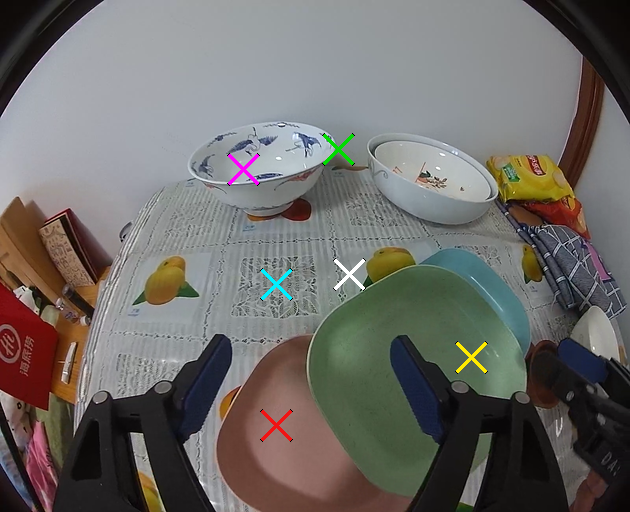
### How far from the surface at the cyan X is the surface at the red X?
131mm

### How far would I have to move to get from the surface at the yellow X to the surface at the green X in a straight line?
358mm

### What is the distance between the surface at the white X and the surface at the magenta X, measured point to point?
224mm

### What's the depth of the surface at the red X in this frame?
151mm

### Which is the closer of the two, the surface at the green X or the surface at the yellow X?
the surface at the yellow X

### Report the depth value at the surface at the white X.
238mm

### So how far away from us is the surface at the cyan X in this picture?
235mm

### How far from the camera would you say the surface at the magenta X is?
325mm

